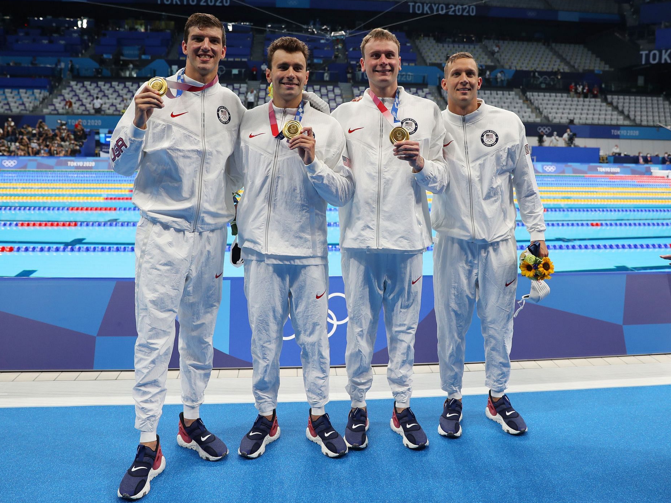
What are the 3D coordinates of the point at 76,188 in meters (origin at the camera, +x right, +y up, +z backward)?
(-5.27, 1.29, -10.59)

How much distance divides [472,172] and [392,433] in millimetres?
1504

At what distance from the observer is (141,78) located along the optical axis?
72.4ft

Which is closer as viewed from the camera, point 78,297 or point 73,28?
point 78,297

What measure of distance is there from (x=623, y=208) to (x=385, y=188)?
9205 millimetres

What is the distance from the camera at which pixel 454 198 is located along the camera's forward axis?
113 inches

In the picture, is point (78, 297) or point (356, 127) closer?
point (356, 127)

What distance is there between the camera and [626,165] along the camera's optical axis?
50.1 ft

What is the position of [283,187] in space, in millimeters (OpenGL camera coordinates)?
(-254, 314, -2555)

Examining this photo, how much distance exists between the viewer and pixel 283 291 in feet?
8.62

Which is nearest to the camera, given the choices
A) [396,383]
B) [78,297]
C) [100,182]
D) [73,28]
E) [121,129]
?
[121,129]

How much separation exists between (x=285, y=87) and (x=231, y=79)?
20333mm

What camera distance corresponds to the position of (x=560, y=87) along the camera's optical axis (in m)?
24.2

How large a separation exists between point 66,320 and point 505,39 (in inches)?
1218

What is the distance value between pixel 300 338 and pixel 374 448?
70 cm

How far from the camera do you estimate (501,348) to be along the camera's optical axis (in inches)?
116

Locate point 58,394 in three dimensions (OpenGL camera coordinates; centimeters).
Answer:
(-170, -88, -320)

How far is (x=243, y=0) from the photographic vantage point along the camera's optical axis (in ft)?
85.0

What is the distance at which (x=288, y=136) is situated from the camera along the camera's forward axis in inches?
91.1

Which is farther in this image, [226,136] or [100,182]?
[100,182]

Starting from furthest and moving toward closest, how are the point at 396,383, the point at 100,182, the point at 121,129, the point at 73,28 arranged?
the point at 73,28 > the point at 100,182 > the point at 396,383 > the point at 121,129

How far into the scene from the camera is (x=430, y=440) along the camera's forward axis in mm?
2838

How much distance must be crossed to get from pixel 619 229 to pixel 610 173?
7787 mm
